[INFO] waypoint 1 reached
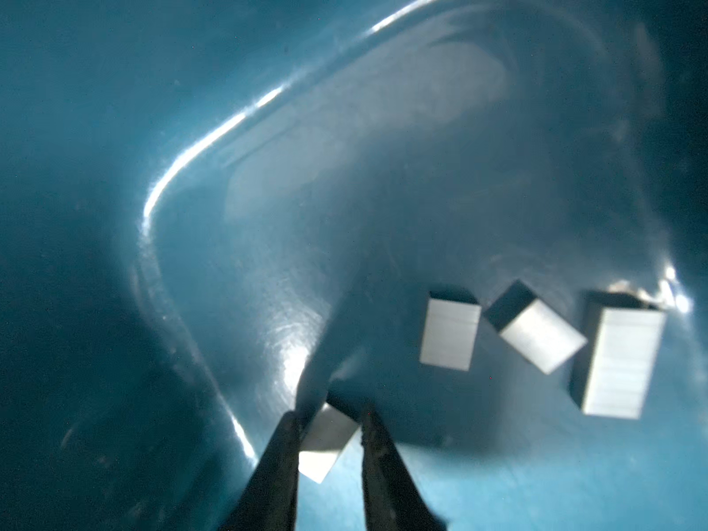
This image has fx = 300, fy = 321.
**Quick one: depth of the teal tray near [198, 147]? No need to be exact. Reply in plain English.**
I'd estimate 8 cm.

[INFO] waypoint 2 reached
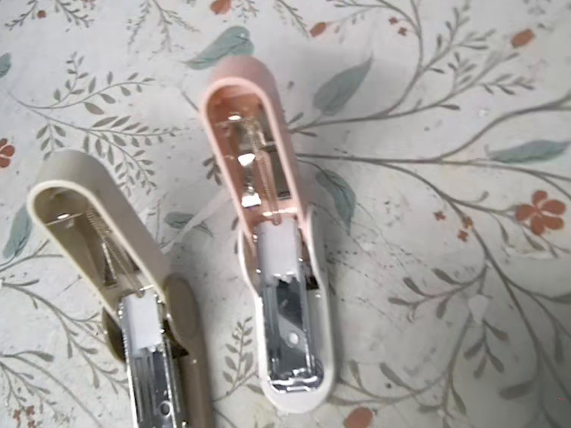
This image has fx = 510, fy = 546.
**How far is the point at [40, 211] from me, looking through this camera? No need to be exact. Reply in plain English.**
I'd say 15 cm.

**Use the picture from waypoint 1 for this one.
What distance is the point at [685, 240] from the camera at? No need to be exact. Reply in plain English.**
I'd estimate 7 cm.

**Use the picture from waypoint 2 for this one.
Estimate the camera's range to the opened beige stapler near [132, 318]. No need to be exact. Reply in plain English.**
Its depth is about 18 cm.

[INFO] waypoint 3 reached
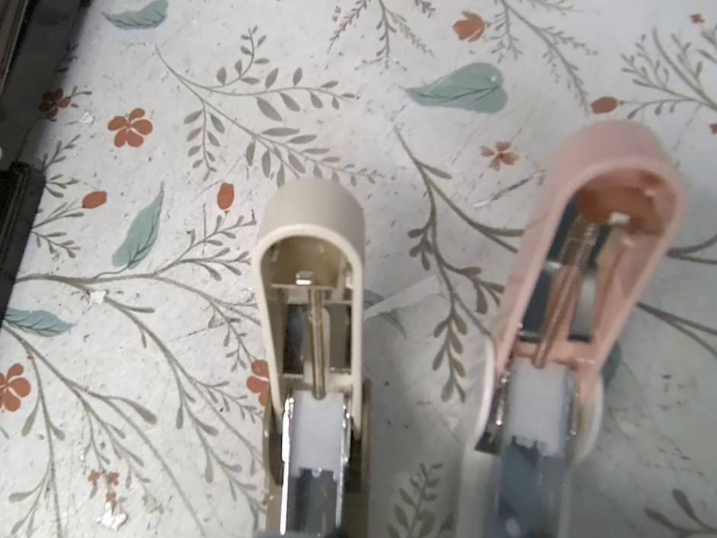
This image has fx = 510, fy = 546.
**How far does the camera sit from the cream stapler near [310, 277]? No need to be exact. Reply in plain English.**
10 cm, roughly.

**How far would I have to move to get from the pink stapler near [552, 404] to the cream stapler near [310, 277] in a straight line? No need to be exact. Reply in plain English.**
7 cm

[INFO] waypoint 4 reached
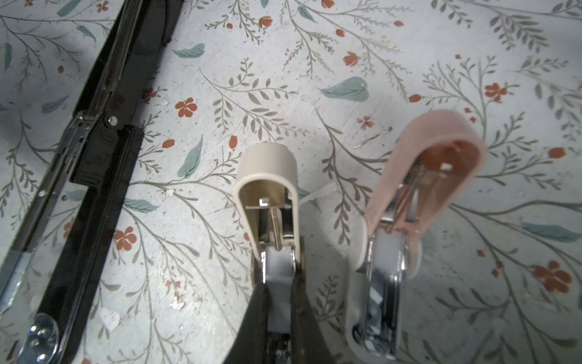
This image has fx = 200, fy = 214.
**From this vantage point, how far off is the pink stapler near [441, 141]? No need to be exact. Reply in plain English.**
The camera is 6 cm from the pink stapler near [441, 141].

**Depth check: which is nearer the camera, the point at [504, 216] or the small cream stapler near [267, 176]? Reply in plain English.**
The small cream stapler near [267, 176] is closer.

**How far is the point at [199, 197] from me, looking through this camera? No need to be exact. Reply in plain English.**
About 14 cm.

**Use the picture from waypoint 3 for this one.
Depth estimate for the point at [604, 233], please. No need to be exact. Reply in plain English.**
The point at [604, 233] sits about 11 cm away.

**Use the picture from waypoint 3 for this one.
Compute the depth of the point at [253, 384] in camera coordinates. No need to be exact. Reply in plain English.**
Depth: 16 cm.

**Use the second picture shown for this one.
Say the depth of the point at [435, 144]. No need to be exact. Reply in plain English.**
Close to 20 cm.

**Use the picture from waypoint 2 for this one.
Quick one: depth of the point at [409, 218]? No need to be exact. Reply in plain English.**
19 cm.

